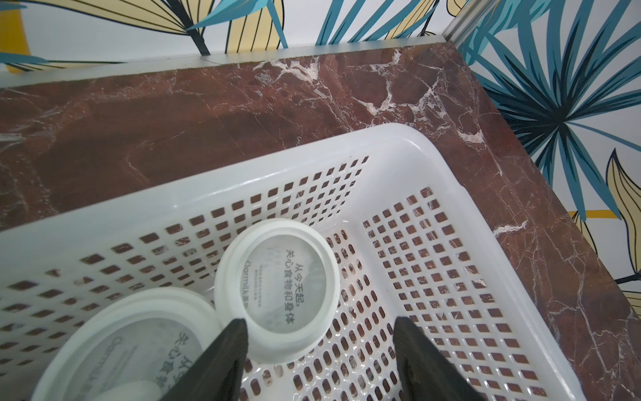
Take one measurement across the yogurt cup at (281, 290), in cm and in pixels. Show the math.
Real span ≈ 6.9 cm
Edge pixels: (238, 236), (320, 340)
Span in the image = √((320 - 238)² + (340 - 236)²) = 132 px
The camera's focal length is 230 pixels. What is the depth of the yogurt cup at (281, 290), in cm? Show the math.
Distance from the camera = focal length · real span / span in the image = 230 · 6.9 / 132 = 12.0 cm
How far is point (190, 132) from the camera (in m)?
0.22
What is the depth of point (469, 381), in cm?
18.7
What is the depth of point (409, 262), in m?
0.20
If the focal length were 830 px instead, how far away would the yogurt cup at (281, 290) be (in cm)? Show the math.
Distance from the camera = focal length · real span / span in the image = 830 · 6.9 / 132 = 43.4 cm
